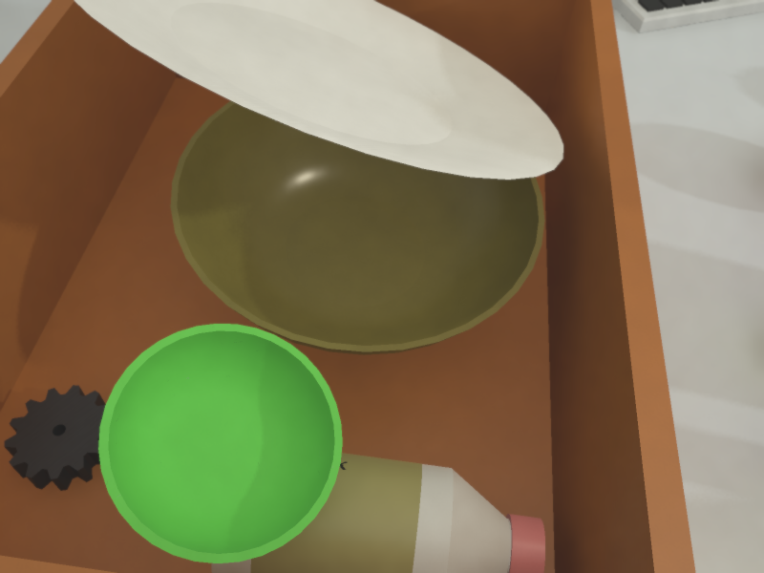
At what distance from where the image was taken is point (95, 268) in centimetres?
40.4

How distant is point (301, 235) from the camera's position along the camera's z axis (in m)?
0.385

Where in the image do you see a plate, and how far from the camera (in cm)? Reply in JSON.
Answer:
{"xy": [348, 78], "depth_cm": 34.1}

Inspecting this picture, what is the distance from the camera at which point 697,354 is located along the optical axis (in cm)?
38.7

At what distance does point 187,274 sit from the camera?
1.327 feet

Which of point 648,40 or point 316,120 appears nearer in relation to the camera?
point 316,120

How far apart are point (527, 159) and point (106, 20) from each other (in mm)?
178

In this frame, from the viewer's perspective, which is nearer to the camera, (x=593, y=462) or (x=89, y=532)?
(x=593, y=462)

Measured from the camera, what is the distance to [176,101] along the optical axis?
503mm

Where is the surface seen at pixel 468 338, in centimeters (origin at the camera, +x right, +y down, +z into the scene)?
(4.8, 2.9, 38.4)

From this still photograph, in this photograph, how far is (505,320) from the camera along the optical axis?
393 millimetres

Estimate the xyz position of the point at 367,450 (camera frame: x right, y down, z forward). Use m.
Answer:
(-0.007, 0.081, 0.341)

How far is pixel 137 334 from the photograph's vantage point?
1.238 feet

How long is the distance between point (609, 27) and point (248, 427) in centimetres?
28.0

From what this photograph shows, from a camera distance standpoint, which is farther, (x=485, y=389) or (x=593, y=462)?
(x=485, y=389)

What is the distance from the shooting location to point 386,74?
37.2 centimetres

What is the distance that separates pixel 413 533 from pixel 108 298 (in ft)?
0.758

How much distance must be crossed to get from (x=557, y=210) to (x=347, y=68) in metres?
0.149
